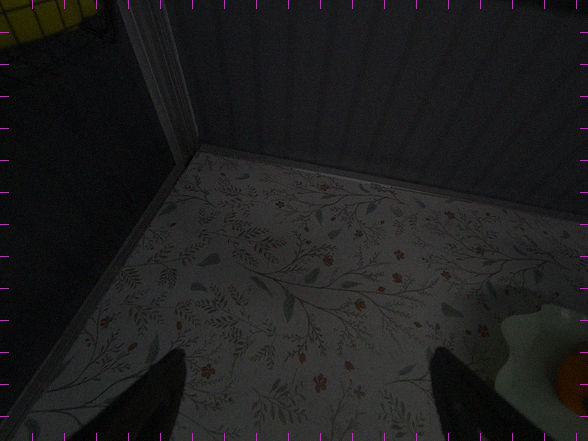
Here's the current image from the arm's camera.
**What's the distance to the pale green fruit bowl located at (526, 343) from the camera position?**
About 285 millimeters.

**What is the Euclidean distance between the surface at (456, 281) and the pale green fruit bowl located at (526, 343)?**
About 103 millimeters.

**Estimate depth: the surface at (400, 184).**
About 490 millimeters.

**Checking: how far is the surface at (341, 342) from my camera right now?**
About 310 millimeters.

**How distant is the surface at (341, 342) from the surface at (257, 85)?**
About 402 millimeters.

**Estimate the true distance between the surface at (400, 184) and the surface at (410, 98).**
About 154 millimeters.

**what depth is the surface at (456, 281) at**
About 366 millimeters.

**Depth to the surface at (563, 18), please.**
About 291 millimeters.

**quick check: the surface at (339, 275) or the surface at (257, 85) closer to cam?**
The surface at (339, 275).

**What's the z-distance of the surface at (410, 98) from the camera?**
About 397 millimeters.

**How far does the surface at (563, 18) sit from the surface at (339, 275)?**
About 420 millimeters.

